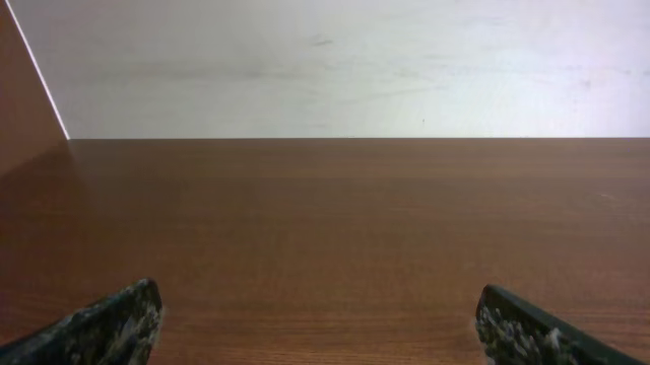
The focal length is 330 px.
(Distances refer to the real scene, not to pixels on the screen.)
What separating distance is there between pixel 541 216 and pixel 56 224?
1.987 feet

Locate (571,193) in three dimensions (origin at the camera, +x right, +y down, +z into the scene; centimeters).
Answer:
(33.5, 1.4, 44.5)

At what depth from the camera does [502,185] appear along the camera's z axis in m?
0.468

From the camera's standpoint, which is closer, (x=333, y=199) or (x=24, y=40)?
(x=333, y=199)

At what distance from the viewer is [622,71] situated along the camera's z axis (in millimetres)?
540

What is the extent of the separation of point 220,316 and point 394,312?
0.500 ft

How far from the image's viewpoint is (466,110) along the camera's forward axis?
0.587 meters

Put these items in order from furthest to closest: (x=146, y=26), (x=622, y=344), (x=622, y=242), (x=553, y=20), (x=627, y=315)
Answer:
1. (x=146, y=26)
2. (x=553, y=20)
3. (x=622, y=242)
4. (x=627, y=315)
5. (x=622, y=344)

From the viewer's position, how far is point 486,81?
1.838ft

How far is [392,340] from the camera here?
0.266 meters

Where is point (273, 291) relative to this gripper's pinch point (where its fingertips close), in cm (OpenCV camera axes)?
(-4.9, 6.9, 21.7)

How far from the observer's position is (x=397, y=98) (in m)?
0.584

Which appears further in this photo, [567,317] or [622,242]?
[622,242]

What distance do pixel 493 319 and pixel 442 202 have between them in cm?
36.3

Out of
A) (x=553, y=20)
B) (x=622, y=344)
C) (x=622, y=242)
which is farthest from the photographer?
(x=553, y=20)

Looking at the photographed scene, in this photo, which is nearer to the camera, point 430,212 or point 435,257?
point 435,257

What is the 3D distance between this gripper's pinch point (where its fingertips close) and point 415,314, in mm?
222

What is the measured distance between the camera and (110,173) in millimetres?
524

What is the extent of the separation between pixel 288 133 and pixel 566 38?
485 millimetres

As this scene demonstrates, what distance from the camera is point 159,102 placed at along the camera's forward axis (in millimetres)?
611

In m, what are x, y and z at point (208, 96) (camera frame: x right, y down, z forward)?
(-0.214, -0.157, 0.600)

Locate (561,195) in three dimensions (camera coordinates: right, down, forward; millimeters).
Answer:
(317, 16, 441)

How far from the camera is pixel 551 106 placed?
0.575m

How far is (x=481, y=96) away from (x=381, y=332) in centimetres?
46.7

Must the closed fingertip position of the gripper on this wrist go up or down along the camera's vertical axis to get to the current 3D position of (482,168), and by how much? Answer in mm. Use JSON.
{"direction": "up", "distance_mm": 56}

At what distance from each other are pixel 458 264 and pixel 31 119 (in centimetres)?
71.9

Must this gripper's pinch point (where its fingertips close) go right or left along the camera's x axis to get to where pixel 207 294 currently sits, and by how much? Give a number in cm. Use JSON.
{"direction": "left", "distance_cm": 11.1}
